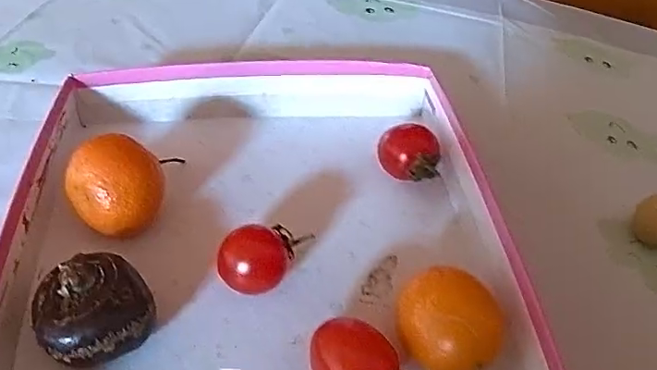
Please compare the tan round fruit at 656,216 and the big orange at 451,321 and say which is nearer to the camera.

big orange

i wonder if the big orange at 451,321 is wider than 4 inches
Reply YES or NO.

NO

